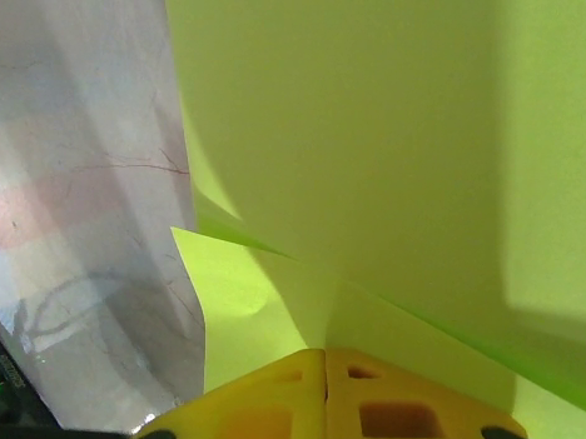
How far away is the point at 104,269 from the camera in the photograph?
0.171m

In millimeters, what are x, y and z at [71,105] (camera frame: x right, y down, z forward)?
(-63, -33, 142)

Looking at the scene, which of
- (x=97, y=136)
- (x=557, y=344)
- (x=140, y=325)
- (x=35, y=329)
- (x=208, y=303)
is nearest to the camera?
(x=557, y=344)

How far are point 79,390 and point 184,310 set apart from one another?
17.1 cm

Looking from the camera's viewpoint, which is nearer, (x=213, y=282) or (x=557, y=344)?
(x=557, y=344)

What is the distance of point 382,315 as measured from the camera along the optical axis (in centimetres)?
8.0

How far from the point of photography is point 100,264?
172mm

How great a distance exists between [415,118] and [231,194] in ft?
0.152

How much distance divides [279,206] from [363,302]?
0.073 feet

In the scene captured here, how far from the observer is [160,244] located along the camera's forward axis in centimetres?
13.1

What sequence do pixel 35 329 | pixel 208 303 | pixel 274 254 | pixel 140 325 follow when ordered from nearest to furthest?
pixel 274 254
pixel 208 303
pixel 140 325
pixel 35 329

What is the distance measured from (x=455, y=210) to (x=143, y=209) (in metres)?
0.091

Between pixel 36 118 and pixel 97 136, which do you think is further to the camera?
pixel 36 118

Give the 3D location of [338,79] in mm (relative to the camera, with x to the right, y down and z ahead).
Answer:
(7, -20, 69)

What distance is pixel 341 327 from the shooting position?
8.8cm

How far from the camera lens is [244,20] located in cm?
7.8

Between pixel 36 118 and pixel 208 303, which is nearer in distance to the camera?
pixel 208 303

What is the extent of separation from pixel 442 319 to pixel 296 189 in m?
0.032

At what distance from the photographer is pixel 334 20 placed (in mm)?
66

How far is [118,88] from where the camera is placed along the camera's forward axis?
0.386ft

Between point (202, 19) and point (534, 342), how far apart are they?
0.073 metres

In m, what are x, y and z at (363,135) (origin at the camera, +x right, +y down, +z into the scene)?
(0.010, -0.012, 0.069)

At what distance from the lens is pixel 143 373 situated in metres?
0.181
